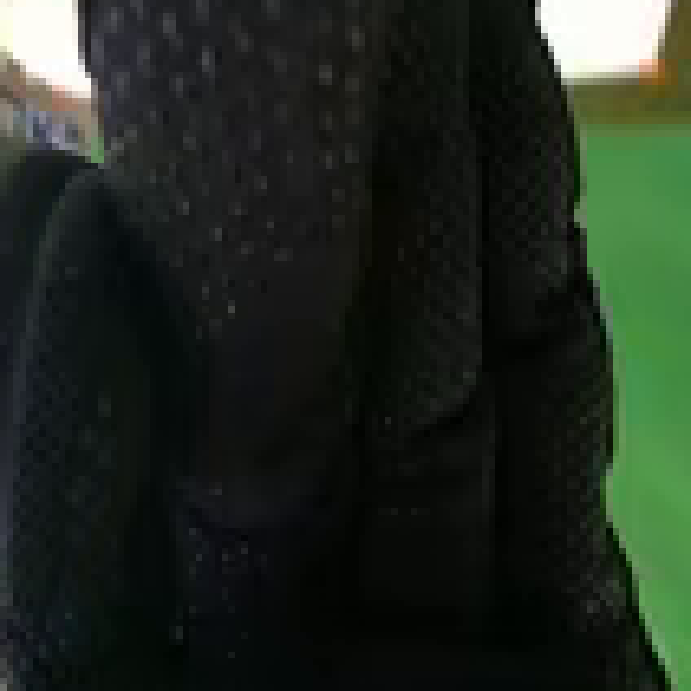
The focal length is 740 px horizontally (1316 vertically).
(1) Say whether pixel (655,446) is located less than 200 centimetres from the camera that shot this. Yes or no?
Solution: yes
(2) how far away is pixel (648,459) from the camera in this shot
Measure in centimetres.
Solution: 113.9 centimetres
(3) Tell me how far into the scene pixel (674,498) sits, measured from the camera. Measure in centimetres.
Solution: 112.1 centimetres
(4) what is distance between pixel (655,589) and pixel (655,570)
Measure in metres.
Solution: 0.016 metres
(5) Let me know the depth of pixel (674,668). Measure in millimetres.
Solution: 1113 millimetres
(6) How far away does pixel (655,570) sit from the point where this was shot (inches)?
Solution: 44.4 inches
